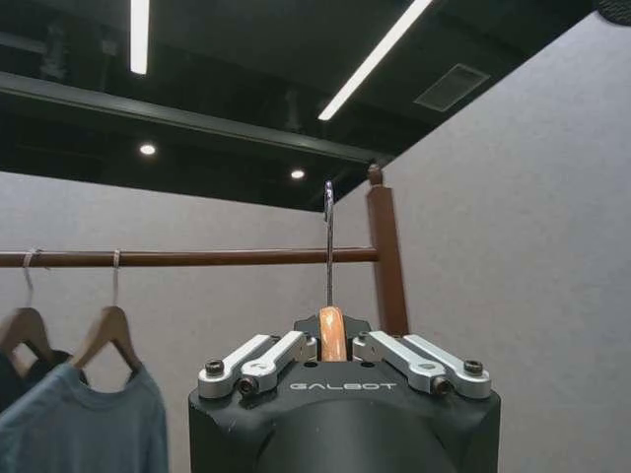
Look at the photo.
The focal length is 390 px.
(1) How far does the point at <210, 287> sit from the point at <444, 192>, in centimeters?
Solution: About 135.3 cm.
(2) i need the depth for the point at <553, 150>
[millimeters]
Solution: About 1199 mm.
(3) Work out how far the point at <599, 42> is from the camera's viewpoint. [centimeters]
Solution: About 110.5 cm.
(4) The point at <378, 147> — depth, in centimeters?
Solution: About 533.0 cm.
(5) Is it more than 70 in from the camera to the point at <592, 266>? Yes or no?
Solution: No.
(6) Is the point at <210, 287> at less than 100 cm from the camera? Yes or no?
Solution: No.
